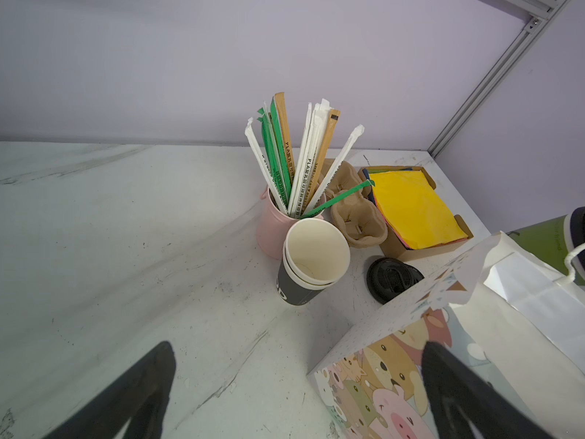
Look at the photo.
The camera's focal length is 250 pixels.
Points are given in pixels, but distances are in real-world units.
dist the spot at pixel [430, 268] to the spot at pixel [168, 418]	50.8 cm
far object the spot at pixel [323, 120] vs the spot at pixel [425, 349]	The spot at pixel [323, 120]
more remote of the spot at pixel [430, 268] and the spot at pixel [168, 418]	The spot at pixel [430, 268]
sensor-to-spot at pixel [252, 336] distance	35.9 cm
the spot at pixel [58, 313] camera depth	31.9 cm
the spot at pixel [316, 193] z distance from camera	39.4 cm
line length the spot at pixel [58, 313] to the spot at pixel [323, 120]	41.5 cm
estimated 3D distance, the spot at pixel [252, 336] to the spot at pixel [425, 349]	30.5 cm
